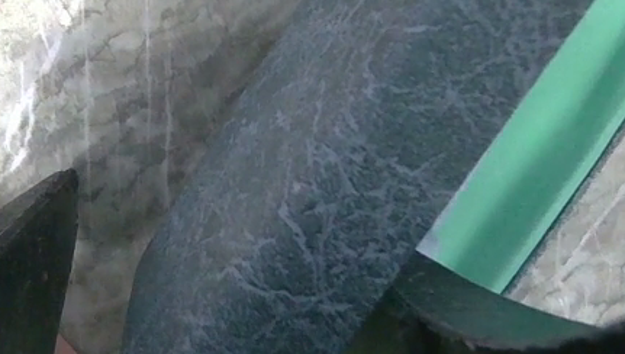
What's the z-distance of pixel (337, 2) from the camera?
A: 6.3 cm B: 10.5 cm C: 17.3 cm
B
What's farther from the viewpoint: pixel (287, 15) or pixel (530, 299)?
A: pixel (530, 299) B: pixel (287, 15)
A
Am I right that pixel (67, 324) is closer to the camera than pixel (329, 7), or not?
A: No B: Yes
A
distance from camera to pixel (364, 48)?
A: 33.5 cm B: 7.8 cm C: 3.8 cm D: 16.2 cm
B
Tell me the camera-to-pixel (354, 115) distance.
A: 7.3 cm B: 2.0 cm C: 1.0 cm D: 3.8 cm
A
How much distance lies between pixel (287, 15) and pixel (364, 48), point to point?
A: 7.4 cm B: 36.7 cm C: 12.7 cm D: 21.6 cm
A
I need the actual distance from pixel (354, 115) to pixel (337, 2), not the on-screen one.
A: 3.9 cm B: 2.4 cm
A
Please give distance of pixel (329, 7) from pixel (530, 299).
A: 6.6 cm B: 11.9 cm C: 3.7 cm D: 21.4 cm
B
